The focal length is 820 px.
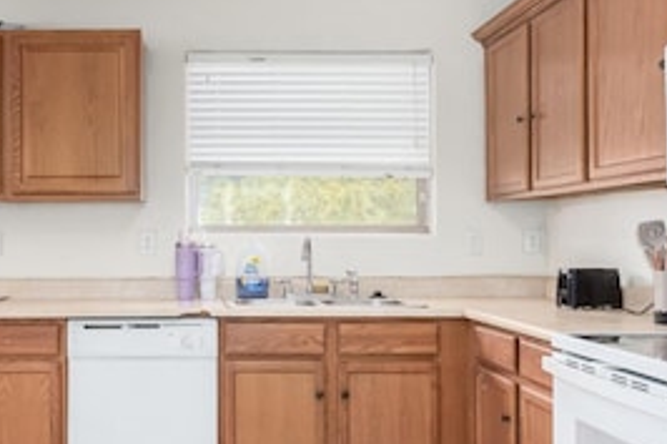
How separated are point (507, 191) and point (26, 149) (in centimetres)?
213

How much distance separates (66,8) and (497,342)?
97.0 inches

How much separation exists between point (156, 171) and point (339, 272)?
1001 millimetres

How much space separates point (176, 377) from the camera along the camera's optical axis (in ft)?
10.6

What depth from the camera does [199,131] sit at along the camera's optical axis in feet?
12.9

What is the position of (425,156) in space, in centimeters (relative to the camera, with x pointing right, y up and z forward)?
(42, 31, 410)

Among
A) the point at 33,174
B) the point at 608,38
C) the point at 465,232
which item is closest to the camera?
the point at 608,38

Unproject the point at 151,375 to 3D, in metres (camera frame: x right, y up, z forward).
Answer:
(-0.73, -0.61, 3.20)

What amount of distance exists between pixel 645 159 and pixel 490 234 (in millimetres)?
1473

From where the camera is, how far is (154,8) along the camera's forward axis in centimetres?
387

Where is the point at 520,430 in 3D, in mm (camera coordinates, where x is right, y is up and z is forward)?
(607, -700, 2896)

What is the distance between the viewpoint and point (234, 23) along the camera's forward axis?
394 centimetres

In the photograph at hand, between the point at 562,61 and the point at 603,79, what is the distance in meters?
0.32

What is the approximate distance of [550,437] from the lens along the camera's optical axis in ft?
8.68

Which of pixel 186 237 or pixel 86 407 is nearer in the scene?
pixel 86 407

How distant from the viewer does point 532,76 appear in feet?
11.5

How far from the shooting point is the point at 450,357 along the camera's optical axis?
3.40 metres

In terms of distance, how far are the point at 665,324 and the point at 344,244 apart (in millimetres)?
1560

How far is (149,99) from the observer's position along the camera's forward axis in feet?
12.7

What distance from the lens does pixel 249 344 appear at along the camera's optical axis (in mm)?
3284

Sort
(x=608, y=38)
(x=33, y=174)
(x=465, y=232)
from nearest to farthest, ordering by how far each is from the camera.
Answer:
(x=608, y=38), (x=33, y=174), (x=465, y=232)

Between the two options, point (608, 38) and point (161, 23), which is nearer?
point (608, 38)
